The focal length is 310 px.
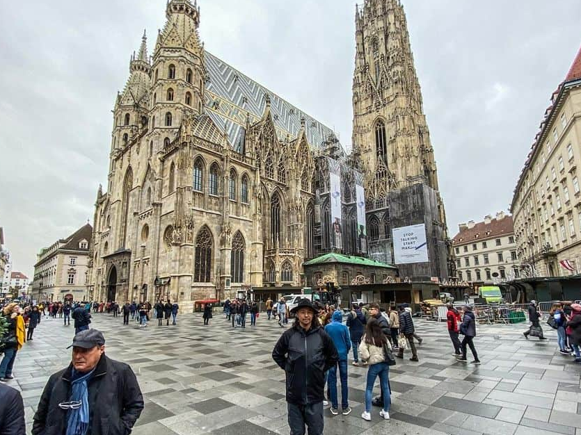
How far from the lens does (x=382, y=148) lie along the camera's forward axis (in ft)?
160

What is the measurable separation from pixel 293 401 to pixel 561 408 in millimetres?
4630

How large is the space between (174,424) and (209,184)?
28.5 metres

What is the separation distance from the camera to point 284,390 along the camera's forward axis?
5731 millimetres

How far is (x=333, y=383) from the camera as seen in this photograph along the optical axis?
4.72 metres

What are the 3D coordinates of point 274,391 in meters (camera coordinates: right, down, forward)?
(-0.30, 3.25, 5.65)

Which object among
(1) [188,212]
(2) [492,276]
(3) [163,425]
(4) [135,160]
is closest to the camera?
(3) [163,425]

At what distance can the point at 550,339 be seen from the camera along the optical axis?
11.2 m

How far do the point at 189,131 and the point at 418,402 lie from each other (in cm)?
2929

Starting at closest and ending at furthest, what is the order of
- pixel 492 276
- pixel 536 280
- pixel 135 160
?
pixel 536 280
pixel 135 160
pixel 492 276

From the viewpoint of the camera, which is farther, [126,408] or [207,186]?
[207,186]

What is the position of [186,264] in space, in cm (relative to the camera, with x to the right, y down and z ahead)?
(-891, 411, 2712)

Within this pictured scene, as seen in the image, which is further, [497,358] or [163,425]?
[497,358]

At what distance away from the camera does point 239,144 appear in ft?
124

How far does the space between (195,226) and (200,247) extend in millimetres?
2074

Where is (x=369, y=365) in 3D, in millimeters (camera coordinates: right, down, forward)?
(1153, 2157, 4380)

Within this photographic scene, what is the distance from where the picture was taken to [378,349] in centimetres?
443

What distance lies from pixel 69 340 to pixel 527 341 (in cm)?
1795

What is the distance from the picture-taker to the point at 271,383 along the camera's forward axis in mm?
6132

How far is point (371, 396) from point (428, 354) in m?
4.95

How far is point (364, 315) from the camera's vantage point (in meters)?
7.72

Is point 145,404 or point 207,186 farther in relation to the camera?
point 207,186

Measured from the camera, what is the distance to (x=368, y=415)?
4.30 meters
